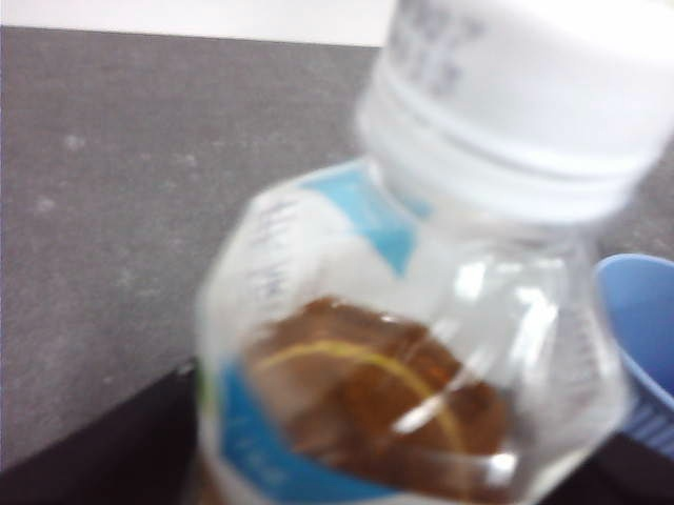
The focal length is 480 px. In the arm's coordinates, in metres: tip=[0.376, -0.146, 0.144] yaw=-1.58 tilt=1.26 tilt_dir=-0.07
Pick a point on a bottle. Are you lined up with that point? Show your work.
Bottle: pixel (375, 402)
Going straight down, the gripper lands at: (323, 461)
Gap right in the picture: about 0.012 m
Gap up in the picture: about 0.005 m
Picture right, in the arm's axes = (cos(yaw), sin(yaw)) = (cos(-1.58), sin(-1.58)) = (-0.009, -1.000)
Picture up, in the arm's axes = (-sin(yaw), cos(yaw)) = (1.000, -0.009)
Move = gap right * picture right + gap up * picture up = 0.012 * (-0.009, -1.000) + 0.005 * (1.000, -0.009) = (0.005, -0.012) m
Target = tip + move = (0.376, -0.146) + (0.005, -0.012) = (0.381, -0.158) m
Distance to move = sqrt(0.005^2 + (-0.012)^2) = 0.013 m
Lined up (within 0.02 m)? 0.013 < 0.02, so yes
